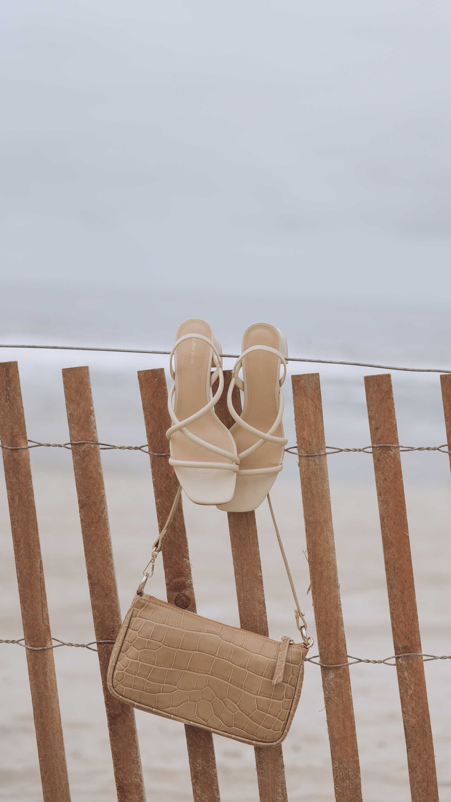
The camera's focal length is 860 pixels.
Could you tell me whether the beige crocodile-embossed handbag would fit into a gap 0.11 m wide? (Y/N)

N

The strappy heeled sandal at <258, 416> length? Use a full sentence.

Taking its longest dimension, the strappy heeled sandal at <258, 416> measures about 0.230 m.

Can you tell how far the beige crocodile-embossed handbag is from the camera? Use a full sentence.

In camera coordinates, the beige crocodile-embossed handbag has a depth of 1.051 m.

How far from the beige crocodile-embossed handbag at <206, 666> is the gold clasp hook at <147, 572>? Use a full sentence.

In the real scene, the gold clasp hook at <147, 572> and the beige crocodile-embossed handbag at <206, 666> are separated by 0.152 m, point to point.

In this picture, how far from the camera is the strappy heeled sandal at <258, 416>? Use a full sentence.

The depth at the strappy heeled sandal at <258, 416> is 1.055 m.

